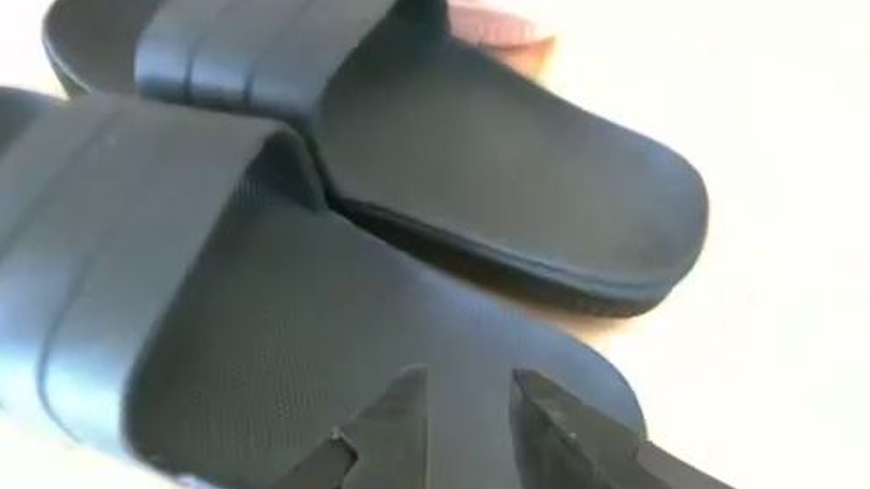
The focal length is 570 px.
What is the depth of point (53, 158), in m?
0.141
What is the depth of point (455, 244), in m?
0.186
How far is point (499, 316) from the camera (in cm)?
16.7
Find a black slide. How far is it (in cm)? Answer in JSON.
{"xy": [120, 277], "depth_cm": 12.5}
